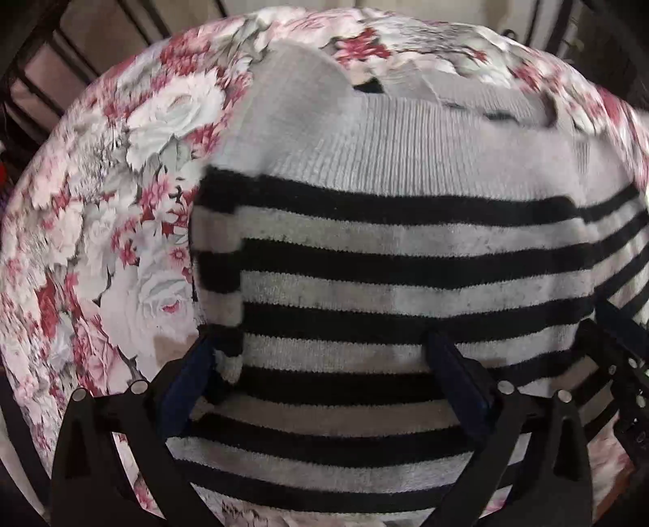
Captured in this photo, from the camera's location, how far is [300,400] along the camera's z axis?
0.109 meters

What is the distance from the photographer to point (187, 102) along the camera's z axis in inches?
5.40

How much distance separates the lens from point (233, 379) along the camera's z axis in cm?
10.3

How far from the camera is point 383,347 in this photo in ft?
0.349

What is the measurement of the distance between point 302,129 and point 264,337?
107 mm

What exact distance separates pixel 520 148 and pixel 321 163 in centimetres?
13.0

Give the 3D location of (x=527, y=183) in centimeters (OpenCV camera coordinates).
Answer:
(12.2, -5.3, 10.8)

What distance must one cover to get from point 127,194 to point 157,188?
0.117ft

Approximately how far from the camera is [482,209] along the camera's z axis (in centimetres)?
11.3

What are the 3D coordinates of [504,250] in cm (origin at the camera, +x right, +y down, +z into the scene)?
(9.4, -1.0, 10.8)

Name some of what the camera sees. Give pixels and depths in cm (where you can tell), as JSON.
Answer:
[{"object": "floral sheet", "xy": [102, 227]}, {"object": "sweater", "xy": [406, 264], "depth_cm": 10.9}]

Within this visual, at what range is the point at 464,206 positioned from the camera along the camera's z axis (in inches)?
4.47

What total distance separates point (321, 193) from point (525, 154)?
13.5 centimetres

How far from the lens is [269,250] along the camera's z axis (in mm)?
112

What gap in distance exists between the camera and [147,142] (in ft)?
0.452
